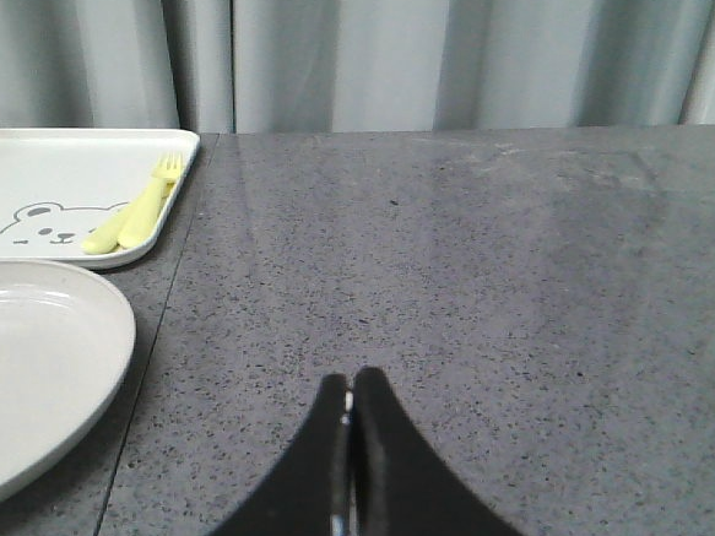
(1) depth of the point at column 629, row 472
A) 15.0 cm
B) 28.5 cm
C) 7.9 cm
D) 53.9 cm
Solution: B
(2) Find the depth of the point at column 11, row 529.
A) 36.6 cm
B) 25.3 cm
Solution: B
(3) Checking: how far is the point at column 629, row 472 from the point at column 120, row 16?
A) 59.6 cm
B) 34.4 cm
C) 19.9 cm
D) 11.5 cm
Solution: A
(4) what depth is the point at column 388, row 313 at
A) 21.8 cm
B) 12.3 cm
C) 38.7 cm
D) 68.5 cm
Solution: C
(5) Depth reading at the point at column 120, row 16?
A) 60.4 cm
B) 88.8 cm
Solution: A
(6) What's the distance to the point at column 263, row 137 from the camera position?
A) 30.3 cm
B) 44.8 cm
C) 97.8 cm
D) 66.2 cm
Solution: D
